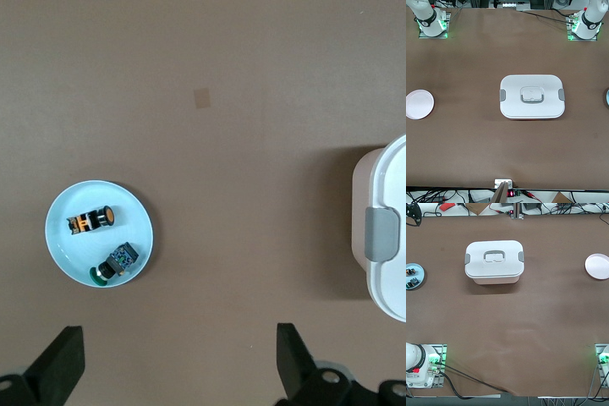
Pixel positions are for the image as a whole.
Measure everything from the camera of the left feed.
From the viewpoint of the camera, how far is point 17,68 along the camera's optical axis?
530 mm

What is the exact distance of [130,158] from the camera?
0.54m

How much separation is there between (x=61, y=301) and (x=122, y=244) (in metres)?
0.17

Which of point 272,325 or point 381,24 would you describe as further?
point 272,325

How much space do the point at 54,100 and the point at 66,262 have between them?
0.27m

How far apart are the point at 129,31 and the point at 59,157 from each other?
23.1 cm

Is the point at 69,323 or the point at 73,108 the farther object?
the point at 69,323

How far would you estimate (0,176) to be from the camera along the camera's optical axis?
1.845 ft

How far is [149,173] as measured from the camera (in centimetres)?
54.3

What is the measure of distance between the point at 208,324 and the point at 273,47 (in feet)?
1.54

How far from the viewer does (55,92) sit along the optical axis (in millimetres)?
532

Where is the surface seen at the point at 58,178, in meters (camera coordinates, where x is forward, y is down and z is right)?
(0.556, -0.041, -0.245)

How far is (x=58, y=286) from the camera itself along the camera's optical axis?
23.16 inches

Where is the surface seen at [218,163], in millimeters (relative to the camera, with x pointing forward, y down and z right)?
(532, -63, 24)

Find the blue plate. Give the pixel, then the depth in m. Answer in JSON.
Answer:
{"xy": [67, 250], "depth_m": 0.572}

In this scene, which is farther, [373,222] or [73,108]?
[73,108]

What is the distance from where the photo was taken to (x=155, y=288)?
575 millimetres

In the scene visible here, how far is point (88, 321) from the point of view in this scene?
1.952ft
